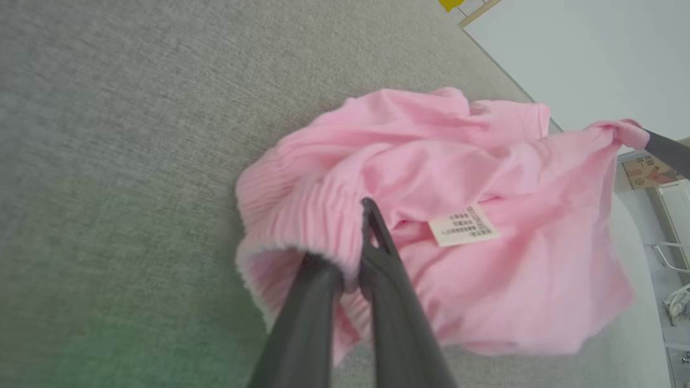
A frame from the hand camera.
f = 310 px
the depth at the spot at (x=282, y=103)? 5 in
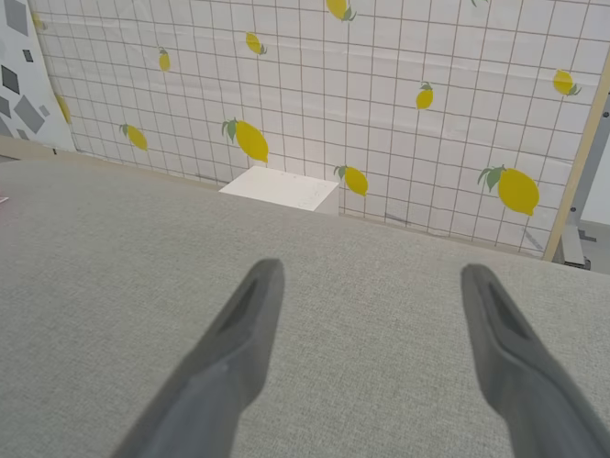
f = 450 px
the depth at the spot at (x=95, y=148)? 50 in
